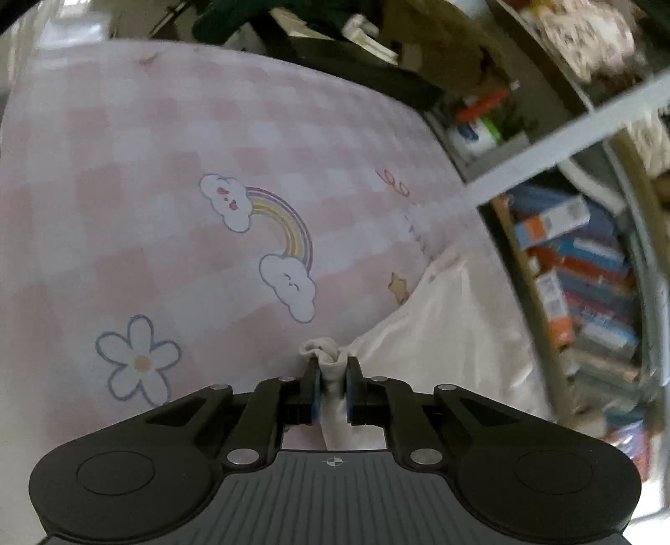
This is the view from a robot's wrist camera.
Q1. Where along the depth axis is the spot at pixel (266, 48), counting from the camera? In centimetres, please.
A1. 28.2

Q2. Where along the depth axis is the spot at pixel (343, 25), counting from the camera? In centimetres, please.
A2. 31.3

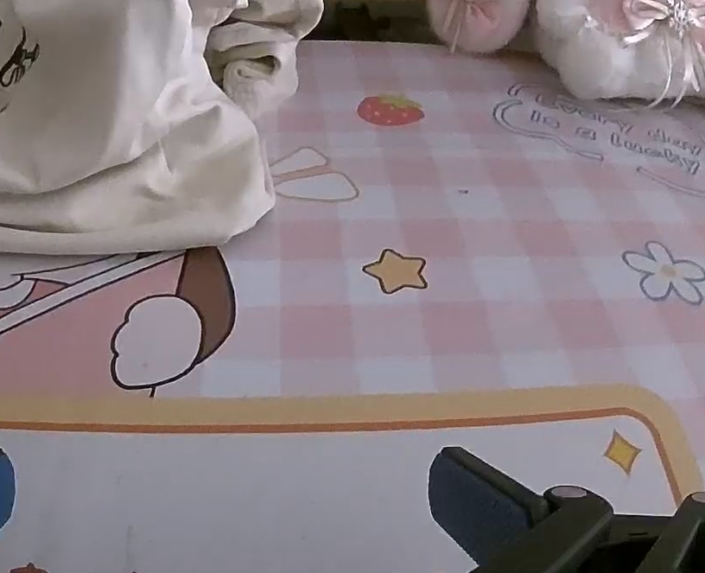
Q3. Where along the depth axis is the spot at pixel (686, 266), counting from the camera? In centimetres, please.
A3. 27.1

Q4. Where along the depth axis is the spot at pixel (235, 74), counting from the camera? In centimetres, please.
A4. 32.7

